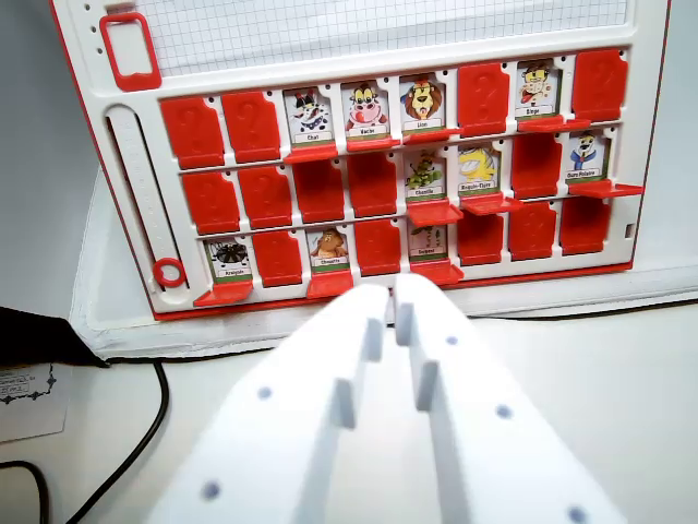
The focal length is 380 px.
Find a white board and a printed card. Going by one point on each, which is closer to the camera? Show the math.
White board: at (131, 217), depth ≈ 22.7 cm
Printed card: at (27, 399), depth ≈ 25.2 cm
Comparison: 22.7 < 25.2
Closer to the camera: white board
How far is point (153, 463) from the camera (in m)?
0.23
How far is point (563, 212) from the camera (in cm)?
23.6
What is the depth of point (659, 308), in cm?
25.9
